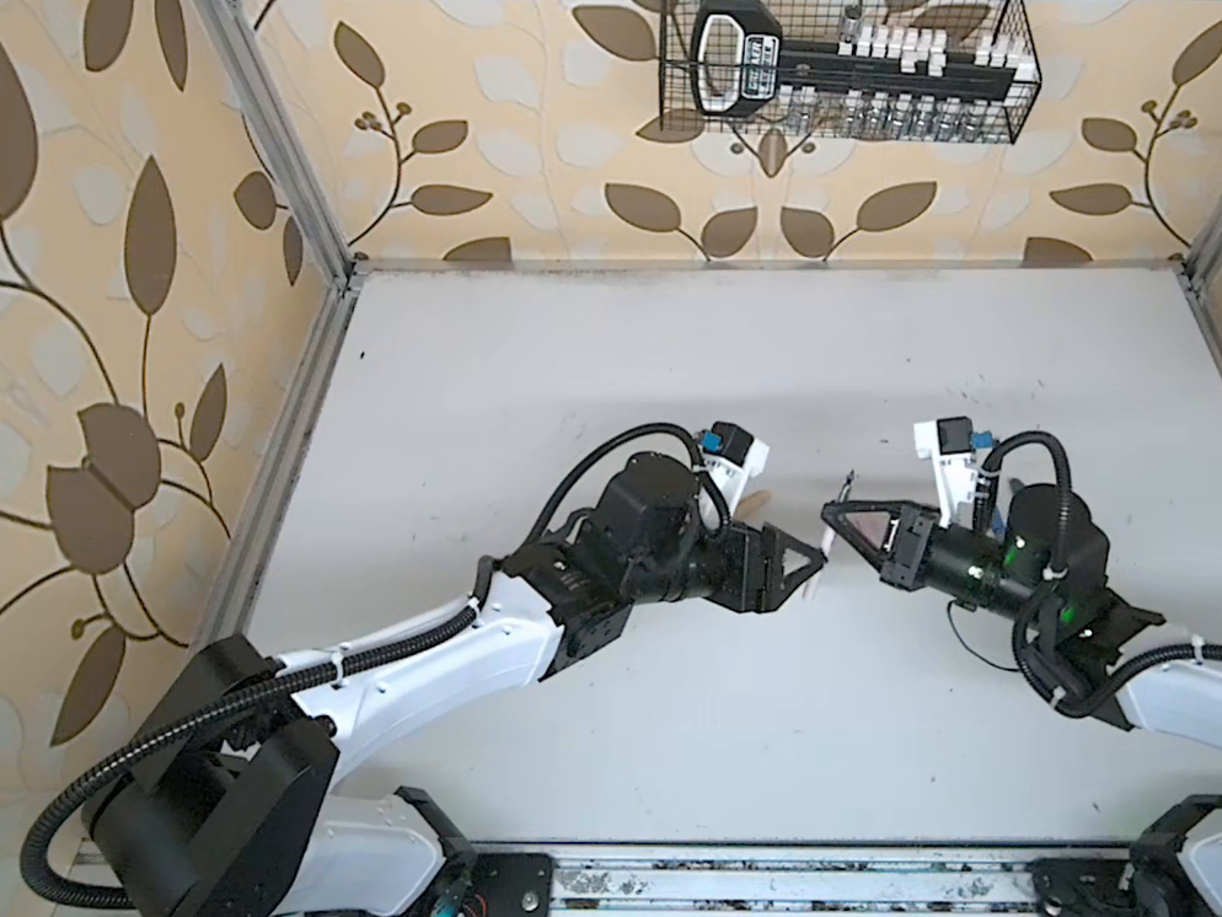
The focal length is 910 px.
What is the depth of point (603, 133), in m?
1.096
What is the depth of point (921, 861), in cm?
78.3
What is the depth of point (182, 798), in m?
0.448
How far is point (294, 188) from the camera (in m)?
1.147
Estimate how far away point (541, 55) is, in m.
1.020
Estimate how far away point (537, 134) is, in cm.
109.7
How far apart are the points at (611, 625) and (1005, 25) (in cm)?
72.8
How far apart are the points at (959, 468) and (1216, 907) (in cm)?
34.4
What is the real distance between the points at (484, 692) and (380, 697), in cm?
9.5
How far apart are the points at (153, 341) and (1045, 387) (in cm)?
97.0
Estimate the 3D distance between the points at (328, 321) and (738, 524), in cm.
75.9
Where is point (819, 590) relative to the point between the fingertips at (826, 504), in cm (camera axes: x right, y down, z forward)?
-0.7, 7.5, -0.4
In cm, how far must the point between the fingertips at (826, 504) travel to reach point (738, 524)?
9.9
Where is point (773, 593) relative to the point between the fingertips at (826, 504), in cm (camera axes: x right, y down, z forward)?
-5.2, 5.9, -7.6
